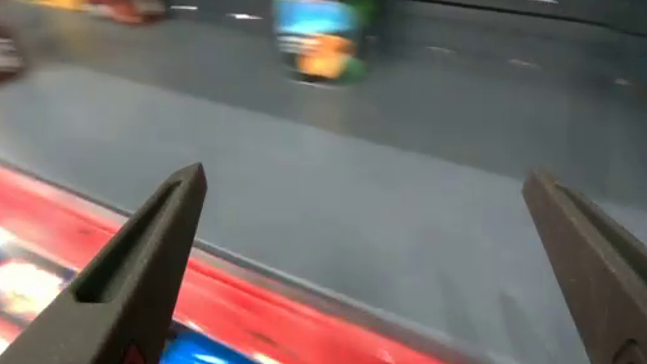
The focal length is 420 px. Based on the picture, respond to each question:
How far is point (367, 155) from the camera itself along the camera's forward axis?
293 millimetres

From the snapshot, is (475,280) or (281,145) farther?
(281,145)

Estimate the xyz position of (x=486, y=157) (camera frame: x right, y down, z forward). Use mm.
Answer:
(116, -17, 290)

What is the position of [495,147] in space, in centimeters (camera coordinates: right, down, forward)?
(12.6, -2.5, 29.9)

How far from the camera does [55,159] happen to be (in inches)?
11.95

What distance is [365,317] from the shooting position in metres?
0.203

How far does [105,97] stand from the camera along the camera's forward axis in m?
0.373

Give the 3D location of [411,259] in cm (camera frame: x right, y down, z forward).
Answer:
(4.8, 4.2, 22.2)

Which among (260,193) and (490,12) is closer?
(260,193)

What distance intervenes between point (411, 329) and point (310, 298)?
53 millimetres

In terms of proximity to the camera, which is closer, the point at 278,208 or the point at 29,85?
the point at 278,208

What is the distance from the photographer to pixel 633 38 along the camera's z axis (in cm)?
35.7

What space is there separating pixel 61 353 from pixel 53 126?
331 millimetres

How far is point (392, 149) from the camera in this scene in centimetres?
29.9

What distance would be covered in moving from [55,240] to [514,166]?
309 millimetres

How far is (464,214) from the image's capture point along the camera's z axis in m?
0.247

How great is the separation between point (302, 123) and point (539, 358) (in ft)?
0.728

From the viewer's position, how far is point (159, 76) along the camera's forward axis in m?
0.396

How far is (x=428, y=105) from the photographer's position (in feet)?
1.126

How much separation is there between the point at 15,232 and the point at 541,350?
0.326 m

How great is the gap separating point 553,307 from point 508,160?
4.69 inches
